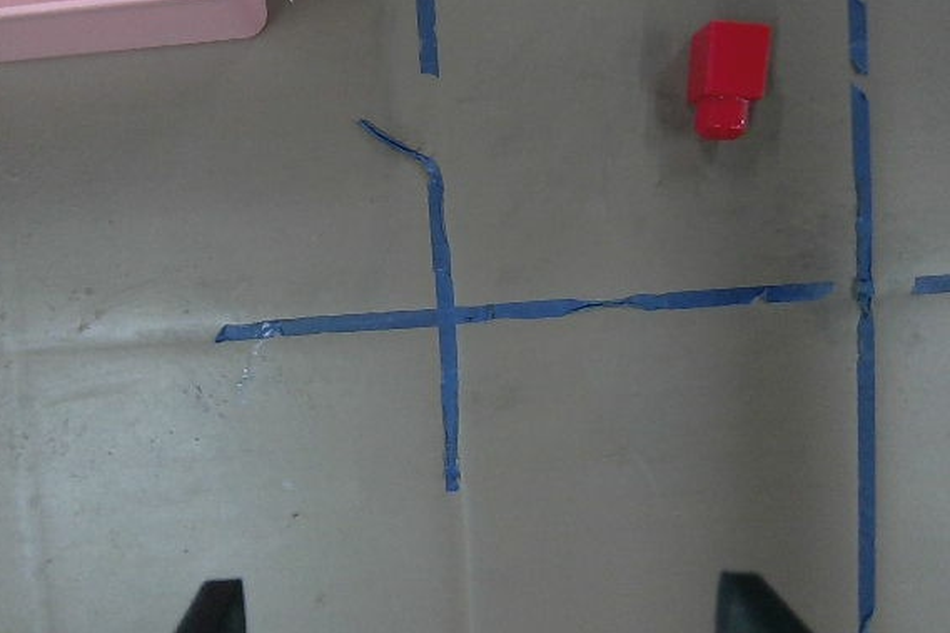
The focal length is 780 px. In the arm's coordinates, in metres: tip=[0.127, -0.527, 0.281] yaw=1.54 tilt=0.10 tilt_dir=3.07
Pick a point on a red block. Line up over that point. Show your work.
Red block: at (728, 50)
Where the gripper would land: (440, 407)
Error right in the picture ≈ 0.151 m
Error up in the picture ≈ 0.186 m
Picture right, in the arm's axes = (cos(yaw), sin(yaw)) = (cos(1.54), sin(1.54)) = (0.031, 1.000)
Picture up, in the arm's axes = (-sin(yaw), cos(yaw)) = (-1.000, 0.031)
Move = error right × picture right + error up × picture up = 0.151 × (0.031, 1.000) + 0.186 × (-1.000, 0.031) = (-0.181, 0.157) m
Target = tip + move = (0.127, -0.527) + (-0.181, 0.157) = (-0.054, -0.370) m
Distance to move = √((-0.181)² + 0.157²) = 0.240 m
Lined up already (within 0.02 m)? 0.240 ≥ 0.02, so no
